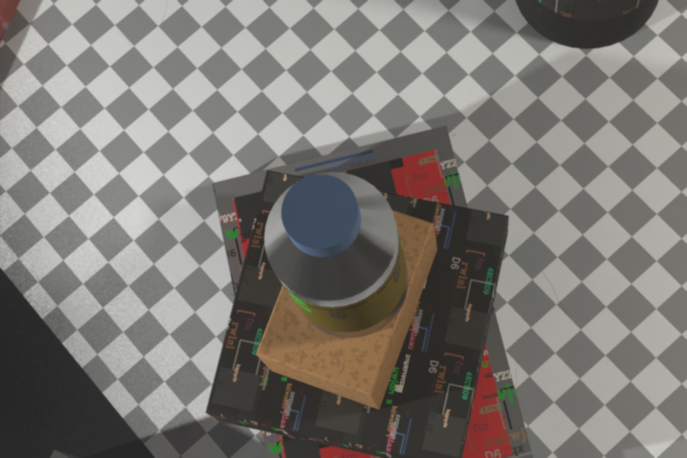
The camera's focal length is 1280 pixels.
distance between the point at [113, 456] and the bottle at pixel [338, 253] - 10.9 inches.
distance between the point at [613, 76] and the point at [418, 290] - 7.9 inches.
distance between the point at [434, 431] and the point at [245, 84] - 10.0 inches.
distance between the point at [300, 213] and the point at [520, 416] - 9.5 inches.
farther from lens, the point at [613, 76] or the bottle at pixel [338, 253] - The point at [613, 76].
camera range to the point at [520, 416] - 26.9 inches.
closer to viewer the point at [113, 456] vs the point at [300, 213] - The point at [300, 213].
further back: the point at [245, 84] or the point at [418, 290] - The point at [245, 84].
